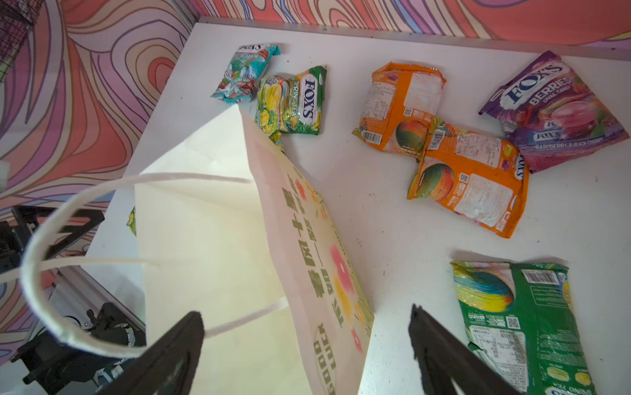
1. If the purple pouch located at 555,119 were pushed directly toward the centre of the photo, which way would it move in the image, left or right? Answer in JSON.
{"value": "left"}
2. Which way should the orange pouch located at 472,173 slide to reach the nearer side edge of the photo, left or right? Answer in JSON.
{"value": "right"}
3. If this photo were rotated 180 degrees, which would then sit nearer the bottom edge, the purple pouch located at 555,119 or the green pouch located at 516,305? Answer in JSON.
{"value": "the purple pouch"}
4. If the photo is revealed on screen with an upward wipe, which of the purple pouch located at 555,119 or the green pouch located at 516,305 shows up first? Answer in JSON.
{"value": "the green pouch"}
